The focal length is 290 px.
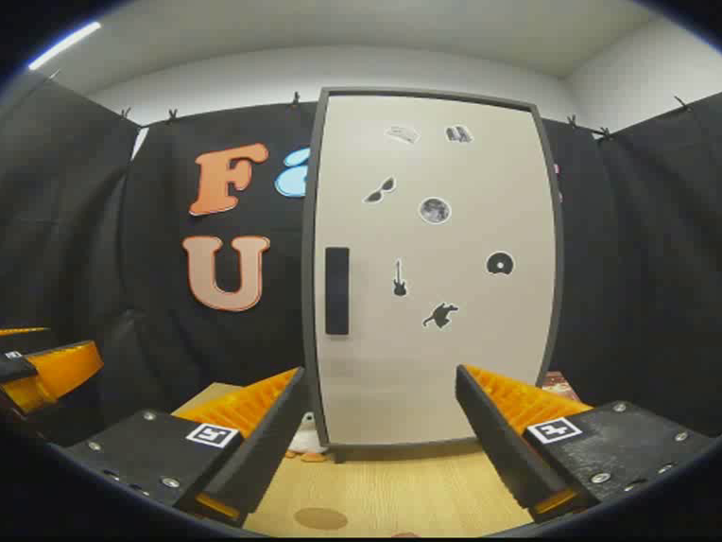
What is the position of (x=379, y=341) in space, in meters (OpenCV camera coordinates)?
(0.026, 0.117, 0.406)

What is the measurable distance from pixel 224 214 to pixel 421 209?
32.74 inches

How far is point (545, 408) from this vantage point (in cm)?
8.3

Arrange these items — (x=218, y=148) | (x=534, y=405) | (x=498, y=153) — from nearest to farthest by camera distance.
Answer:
(x=534, y=405)
(x=498, y=153)
(x=218, y=148)

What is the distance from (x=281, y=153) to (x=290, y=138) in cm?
8.0

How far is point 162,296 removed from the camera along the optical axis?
36.60 inches

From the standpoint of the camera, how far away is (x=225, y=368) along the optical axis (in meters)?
1.04

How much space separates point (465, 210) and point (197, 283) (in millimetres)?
994

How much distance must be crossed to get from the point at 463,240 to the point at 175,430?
1.303ft

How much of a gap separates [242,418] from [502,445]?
0.10 m

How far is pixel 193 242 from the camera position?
3.105ft

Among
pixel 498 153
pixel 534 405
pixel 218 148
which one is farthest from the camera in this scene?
pixel 218 148

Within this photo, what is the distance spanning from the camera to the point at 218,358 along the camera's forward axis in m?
1.03

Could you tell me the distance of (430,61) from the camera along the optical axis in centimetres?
109.4

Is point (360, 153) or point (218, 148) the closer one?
point (360, 153)

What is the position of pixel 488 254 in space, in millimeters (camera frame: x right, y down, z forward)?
(181, -26, 380)

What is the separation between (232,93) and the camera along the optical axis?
3.160ft

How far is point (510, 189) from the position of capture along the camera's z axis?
367mm

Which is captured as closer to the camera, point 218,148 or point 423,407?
point 423,407

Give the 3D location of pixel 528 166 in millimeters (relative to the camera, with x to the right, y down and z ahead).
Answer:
(258, -185, 358)

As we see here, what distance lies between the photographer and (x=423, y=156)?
0.38 meters

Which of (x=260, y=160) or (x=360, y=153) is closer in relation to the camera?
(x=360, y=153)

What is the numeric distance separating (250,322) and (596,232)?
4.756ft
